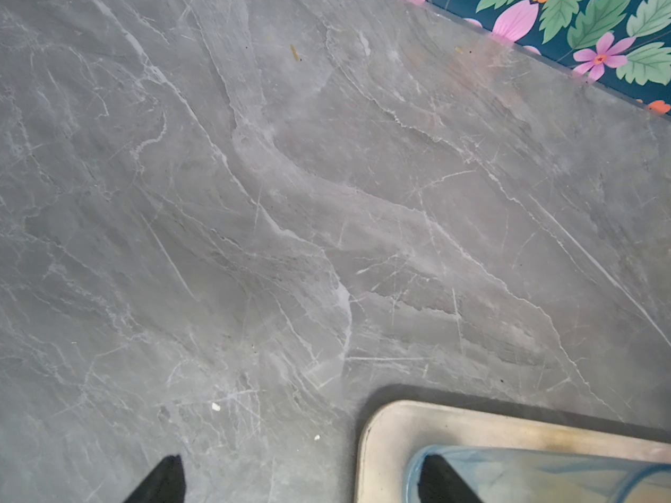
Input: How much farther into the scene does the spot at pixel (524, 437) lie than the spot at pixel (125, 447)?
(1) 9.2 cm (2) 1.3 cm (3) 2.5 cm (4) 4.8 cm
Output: 1
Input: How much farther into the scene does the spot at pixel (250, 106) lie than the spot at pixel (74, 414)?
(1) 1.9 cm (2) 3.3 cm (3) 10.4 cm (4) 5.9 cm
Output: 3
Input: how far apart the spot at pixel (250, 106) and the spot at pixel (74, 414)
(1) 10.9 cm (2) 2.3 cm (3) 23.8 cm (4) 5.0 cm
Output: 3
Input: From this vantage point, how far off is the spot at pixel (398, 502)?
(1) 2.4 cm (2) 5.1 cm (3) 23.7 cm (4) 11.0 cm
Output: 3
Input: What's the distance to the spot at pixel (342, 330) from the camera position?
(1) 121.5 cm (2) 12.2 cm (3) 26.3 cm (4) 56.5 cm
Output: 3
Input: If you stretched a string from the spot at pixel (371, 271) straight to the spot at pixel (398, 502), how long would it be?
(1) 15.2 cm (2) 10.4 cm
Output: 1
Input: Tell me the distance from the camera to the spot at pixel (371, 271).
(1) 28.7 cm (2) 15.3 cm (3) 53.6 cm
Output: 1
